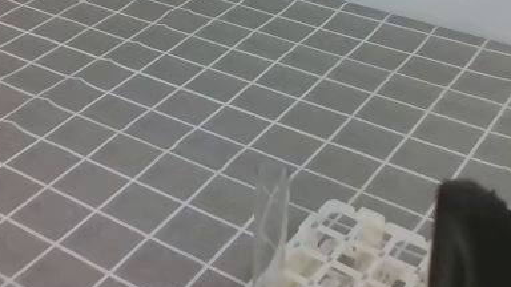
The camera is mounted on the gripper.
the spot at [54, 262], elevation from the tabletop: 0 millimeters
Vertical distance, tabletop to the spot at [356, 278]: 61 millimeters
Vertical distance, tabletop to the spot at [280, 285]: 63 millimeters
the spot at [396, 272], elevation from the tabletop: 59 millimeters
